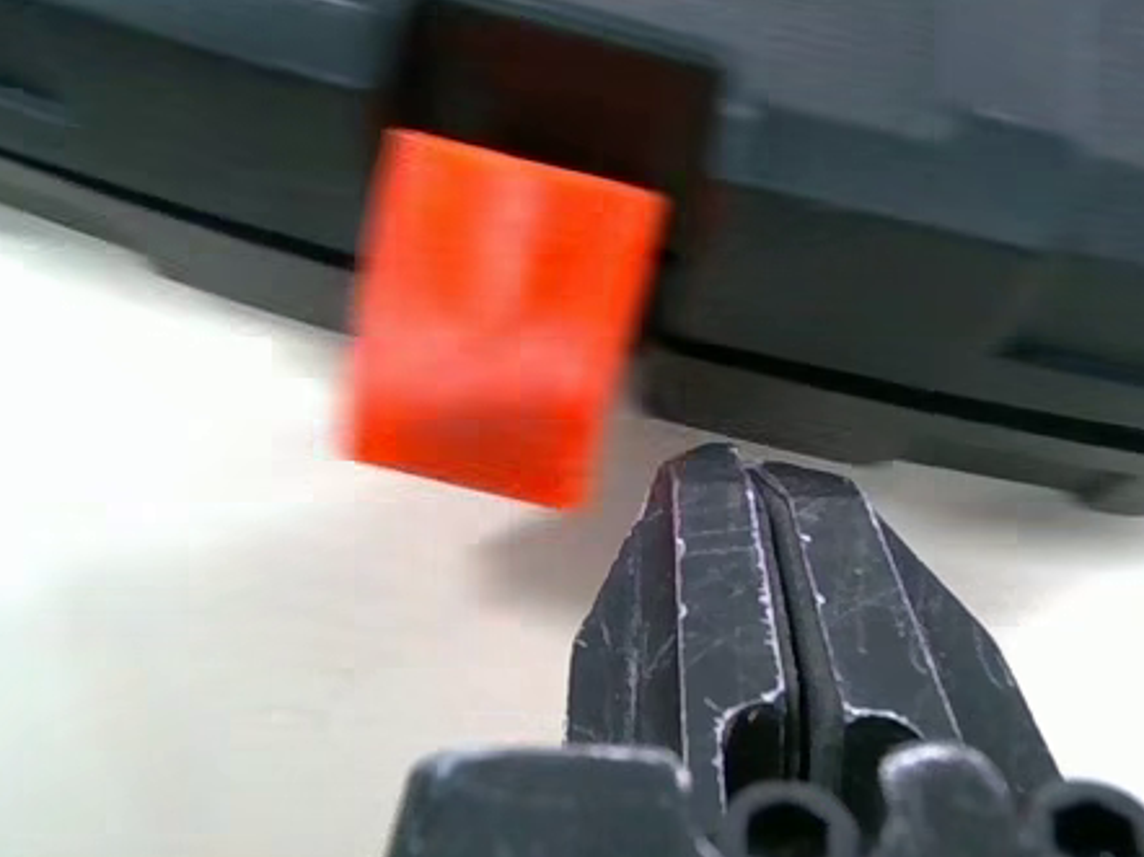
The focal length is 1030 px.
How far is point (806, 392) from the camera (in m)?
0.123
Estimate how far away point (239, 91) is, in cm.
9.8
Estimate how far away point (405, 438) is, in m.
0.102
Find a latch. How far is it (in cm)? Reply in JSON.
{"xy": [506, 319], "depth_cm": 9.6}
